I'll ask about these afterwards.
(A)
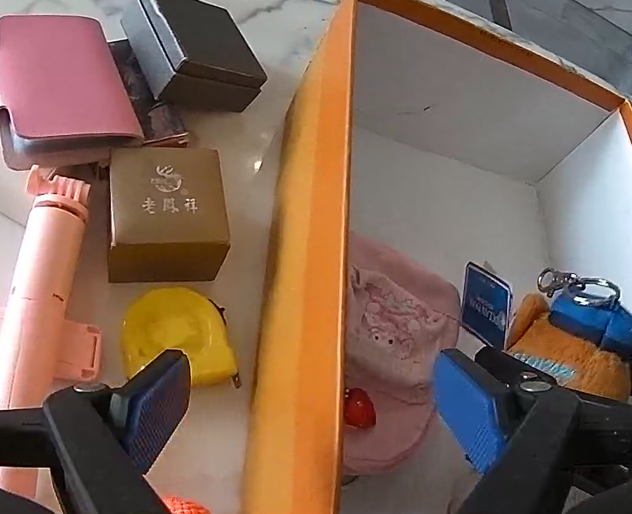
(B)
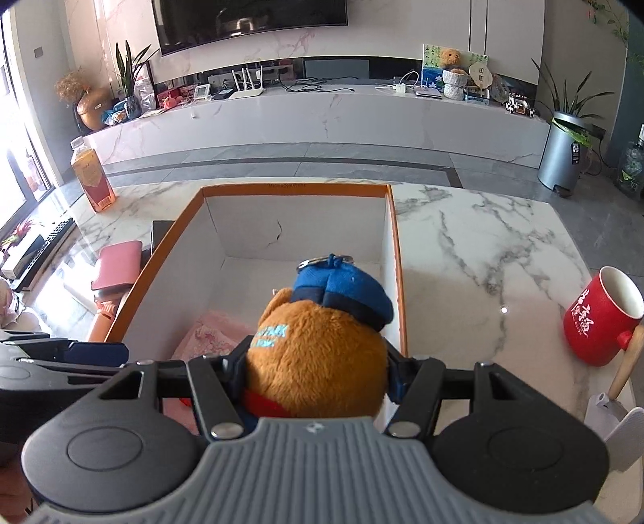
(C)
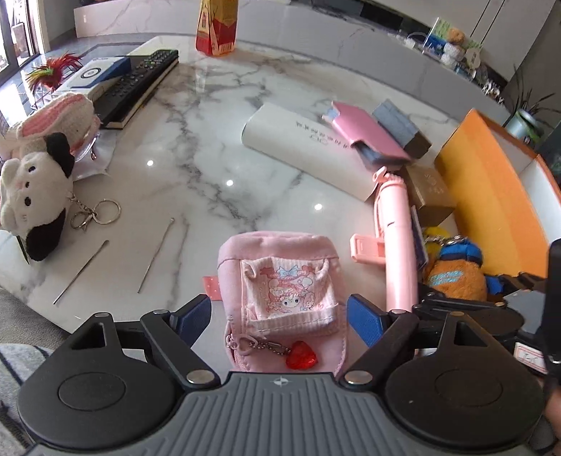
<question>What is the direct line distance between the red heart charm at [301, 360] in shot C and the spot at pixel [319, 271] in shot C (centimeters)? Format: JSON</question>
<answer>{"value_cm": 5.9}</answer>
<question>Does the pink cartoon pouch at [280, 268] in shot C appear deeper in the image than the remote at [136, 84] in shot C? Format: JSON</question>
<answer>{"value": false}</answer>
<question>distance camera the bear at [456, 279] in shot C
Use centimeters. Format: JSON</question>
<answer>{"value_cm": 18.9}</answer>
